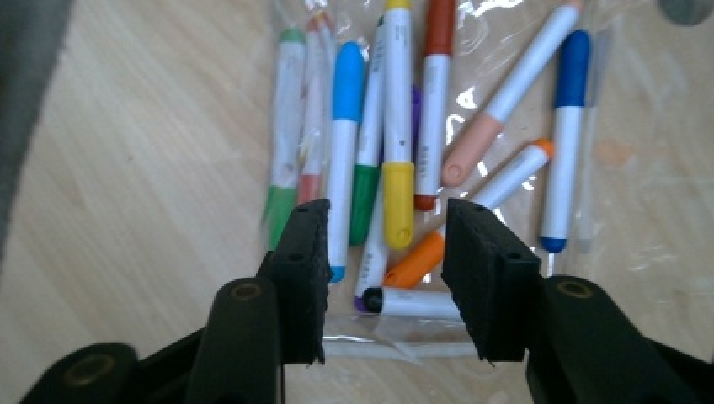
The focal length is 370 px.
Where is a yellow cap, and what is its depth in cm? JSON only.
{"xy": [398, 172], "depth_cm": 20.0}
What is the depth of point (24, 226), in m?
0.206
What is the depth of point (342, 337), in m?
0.225
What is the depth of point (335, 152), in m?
0.207
